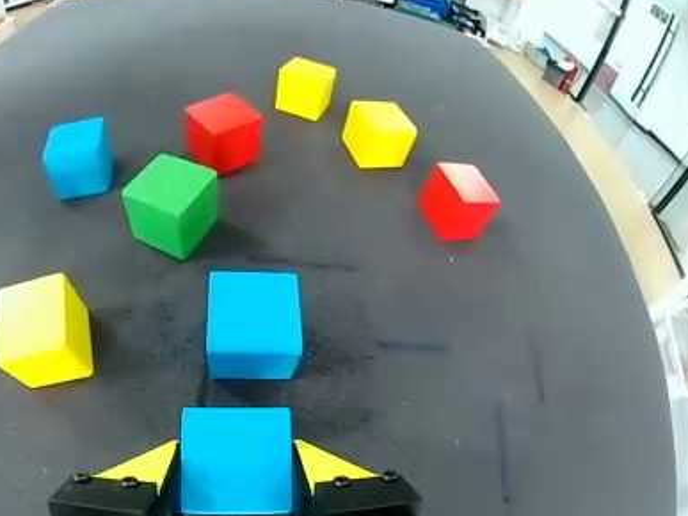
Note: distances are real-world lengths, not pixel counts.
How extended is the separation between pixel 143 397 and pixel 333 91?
0.249 meters

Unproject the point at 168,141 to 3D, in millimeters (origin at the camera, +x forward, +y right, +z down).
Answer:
(198, -99, -72)

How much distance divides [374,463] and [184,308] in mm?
97

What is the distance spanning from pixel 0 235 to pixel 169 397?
0.130m

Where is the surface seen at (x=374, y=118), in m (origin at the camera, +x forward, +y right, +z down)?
(0.206, 0.020, -0.080)

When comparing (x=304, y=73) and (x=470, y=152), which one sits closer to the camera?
(x=304, y=73)

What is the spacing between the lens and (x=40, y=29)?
291 millimetres

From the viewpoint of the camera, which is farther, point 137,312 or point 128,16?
point 128,16

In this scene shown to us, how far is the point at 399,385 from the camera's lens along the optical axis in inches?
5.83

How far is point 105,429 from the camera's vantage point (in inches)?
4.08

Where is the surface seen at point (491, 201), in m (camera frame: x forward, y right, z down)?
(0.191, 0.080, -0.031)

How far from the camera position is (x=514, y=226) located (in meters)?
0.235

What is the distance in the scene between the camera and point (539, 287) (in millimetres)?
210

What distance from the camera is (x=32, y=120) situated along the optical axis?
188mm

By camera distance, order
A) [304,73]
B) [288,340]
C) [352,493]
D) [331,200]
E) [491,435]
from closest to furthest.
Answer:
1. [352,493]
2. [288,340]
3. [491,435]
4. [331,200]
5. [304,73]

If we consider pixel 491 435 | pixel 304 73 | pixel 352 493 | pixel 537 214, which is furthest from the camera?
pixel 537 214

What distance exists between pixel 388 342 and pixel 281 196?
91mm

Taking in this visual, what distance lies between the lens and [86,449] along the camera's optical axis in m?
0.097

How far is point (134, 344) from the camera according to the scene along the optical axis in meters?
0.126

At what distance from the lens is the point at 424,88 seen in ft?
1.060

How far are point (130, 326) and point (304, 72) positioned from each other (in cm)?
18.6

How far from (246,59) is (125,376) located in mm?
269
